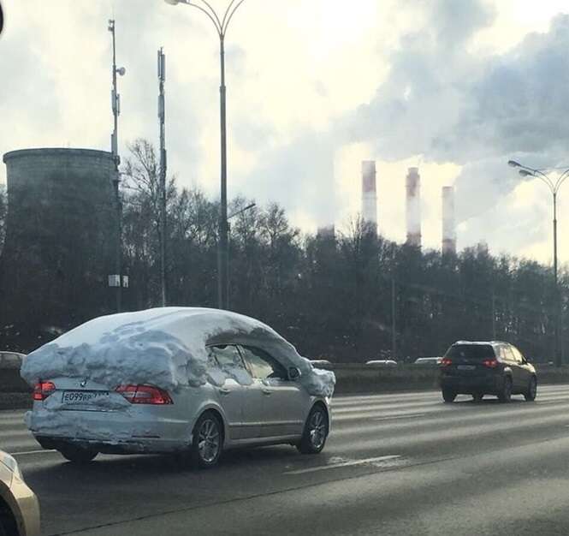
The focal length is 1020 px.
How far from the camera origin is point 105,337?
11039 millimetres

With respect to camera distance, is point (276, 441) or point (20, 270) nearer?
point (276, 441)

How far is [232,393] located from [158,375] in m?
1.17

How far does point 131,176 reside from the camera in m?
64.4

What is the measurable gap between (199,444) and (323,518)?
3.06m

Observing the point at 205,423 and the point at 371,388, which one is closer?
the point at 205,423

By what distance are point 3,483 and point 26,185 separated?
7116 cm

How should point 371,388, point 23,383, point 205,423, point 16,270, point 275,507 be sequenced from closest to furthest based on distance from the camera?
point 275,507 → point 205,423 → point 23,383 → point 371,388 → point 16,270

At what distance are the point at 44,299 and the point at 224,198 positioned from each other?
42.2 metres

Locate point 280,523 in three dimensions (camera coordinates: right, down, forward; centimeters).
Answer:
(-3, 198, 795)

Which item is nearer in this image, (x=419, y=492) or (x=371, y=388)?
(x=419, y=492)

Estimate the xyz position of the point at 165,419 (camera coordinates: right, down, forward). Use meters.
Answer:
(-1.23, 1.56, 10.55)

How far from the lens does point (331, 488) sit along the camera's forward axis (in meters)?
9.88

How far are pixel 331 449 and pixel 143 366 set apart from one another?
402 cm

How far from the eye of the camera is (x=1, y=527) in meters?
5.18

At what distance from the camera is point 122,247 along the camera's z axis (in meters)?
74.3

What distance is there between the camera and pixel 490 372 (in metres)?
27.2

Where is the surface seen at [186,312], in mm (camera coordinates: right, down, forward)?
(-1122, 517, 11766)

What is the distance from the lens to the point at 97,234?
239ft

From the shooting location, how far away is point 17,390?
88.9 ft

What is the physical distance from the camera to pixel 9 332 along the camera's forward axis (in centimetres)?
6456

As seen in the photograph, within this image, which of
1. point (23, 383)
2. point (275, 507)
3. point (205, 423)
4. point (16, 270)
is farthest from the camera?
point (16, 270)

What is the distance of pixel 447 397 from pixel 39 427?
60.3 feet
